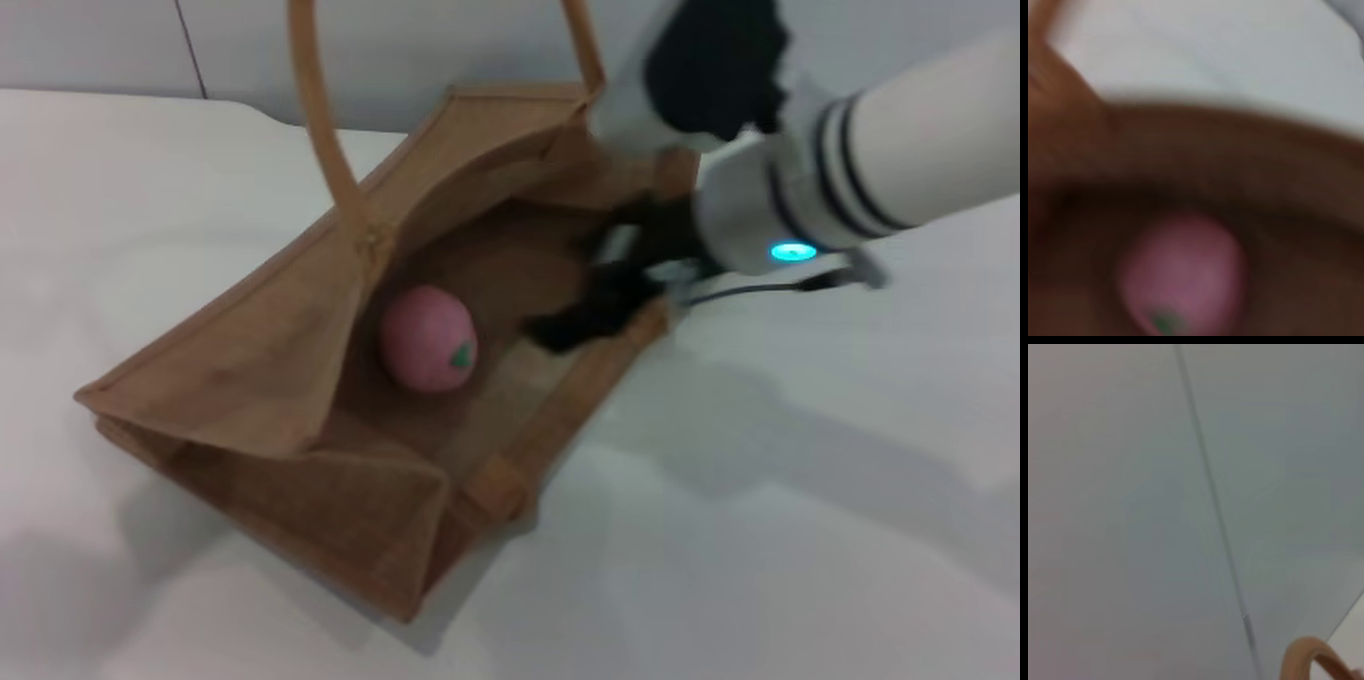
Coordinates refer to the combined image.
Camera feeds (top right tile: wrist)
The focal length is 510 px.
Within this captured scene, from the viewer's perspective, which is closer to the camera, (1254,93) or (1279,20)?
(1254,93)

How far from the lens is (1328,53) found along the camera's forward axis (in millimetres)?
460

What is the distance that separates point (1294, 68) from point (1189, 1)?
132 mm

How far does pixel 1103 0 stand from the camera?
0.491 meters

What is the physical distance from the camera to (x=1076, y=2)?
1.587 ft

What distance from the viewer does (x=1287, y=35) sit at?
0.474m

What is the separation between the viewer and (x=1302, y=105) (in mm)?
409

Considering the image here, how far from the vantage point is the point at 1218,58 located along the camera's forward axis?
44.2cm

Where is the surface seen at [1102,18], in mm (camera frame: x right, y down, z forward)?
(-85, -136, 471)

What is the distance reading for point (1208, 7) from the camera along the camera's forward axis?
19.43 inches

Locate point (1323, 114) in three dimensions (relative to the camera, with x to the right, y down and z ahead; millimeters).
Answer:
(100, -42, 404)

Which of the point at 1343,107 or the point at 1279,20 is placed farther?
the point at 1279,20

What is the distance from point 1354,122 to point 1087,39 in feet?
0.766

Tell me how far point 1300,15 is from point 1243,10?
0.182ft

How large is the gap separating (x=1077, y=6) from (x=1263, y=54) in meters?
0.178

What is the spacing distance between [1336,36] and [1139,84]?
0.197 metres

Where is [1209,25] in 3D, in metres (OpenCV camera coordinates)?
(0.012, -0.130, 0.474)

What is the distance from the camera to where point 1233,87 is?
16.43 inches

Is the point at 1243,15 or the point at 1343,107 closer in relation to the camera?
the point at 1343,107

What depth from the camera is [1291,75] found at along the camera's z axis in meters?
0.434
